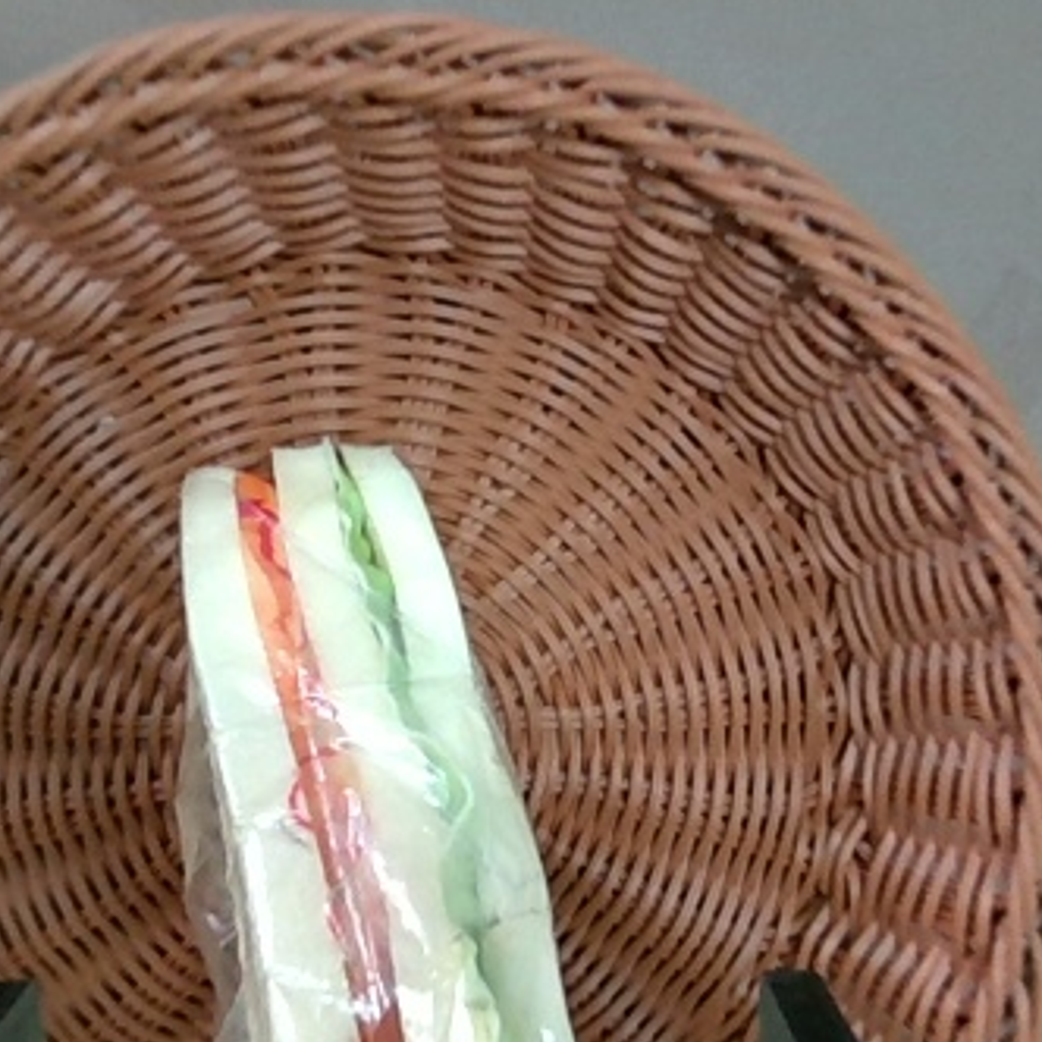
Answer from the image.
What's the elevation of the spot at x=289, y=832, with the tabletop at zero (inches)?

3.5

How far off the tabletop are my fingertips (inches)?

5.0

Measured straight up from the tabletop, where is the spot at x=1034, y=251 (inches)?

0.0

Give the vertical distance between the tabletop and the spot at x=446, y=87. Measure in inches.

2.3

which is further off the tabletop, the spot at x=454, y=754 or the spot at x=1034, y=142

spot at x=454, y=754

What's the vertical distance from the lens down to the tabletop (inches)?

11.4

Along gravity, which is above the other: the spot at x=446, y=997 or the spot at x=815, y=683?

spot at x=446, y=997

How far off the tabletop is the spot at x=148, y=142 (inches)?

1.9

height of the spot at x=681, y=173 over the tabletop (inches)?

2.2

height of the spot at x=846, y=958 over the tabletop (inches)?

1.1

